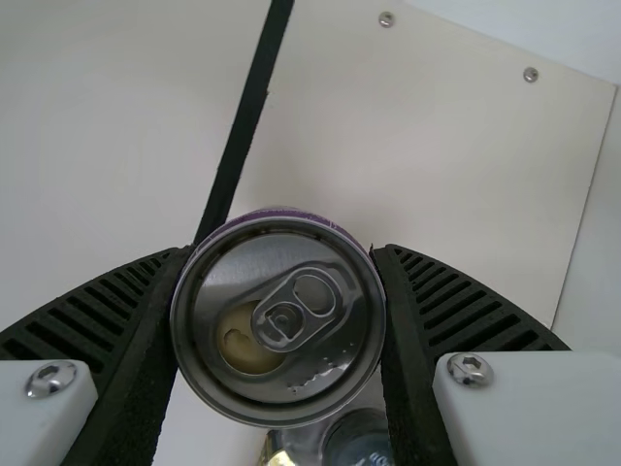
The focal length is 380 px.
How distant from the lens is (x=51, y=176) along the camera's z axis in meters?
0.293

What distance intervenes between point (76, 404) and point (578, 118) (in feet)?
1.386

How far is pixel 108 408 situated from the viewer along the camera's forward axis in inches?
2.57

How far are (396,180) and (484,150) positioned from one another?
0.086 metres

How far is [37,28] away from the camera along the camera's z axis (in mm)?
295

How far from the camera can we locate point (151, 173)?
0.991 feet

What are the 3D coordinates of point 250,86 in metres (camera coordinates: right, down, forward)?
(-0.050, -0.120, 0.312)

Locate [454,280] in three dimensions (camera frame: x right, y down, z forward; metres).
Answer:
(0.036, 0.012, 0.095)

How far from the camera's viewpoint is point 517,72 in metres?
0.339

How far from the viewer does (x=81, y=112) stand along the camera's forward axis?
0.297 m

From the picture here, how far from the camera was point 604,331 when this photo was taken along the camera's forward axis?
11.66 inches

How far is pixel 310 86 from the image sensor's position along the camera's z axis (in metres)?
0.318

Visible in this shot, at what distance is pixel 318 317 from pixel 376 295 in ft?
0.052

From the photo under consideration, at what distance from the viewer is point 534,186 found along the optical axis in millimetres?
339

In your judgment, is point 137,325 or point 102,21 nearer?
point 137,325

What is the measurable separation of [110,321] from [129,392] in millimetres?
21

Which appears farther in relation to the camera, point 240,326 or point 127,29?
point 127,29

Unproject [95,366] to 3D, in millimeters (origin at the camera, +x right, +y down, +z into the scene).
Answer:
(-42, 26, 74)

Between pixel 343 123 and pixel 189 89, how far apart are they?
12.9 cm

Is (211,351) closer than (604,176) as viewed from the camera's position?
Yes

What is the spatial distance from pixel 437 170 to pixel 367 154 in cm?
6.3
